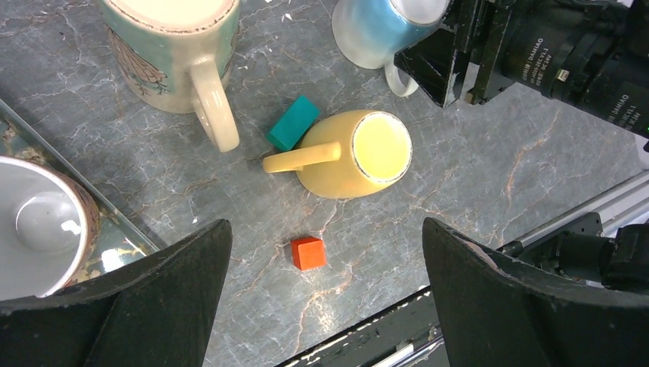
For a narrow frame that holds only half the photo, left or right, which half should go in so the part of the tray near (125, 245) is excluded?
right
Pushing the tray near (125, 245) rightward: does that bring it nearer the image centre?
yes
